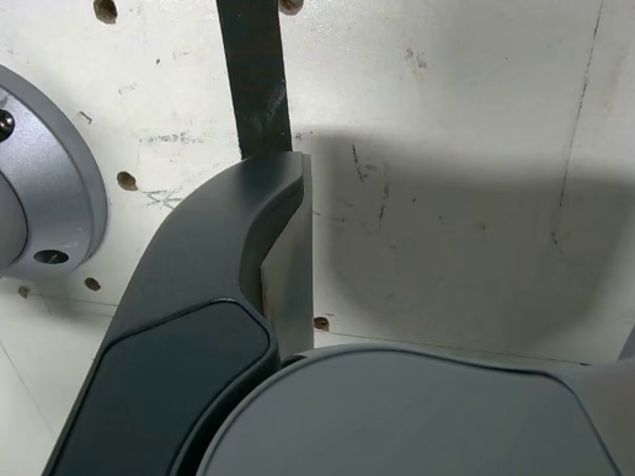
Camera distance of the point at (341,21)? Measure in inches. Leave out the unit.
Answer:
5.5
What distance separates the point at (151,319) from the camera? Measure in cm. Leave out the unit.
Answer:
7.3
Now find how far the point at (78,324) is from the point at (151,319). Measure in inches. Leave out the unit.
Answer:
8.2
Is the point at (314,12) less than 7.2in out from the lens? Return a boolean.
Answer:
True
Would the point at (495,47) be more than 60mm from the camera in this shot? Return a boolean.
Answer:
True
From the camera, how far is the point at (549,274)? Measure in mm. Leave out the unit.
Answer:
178
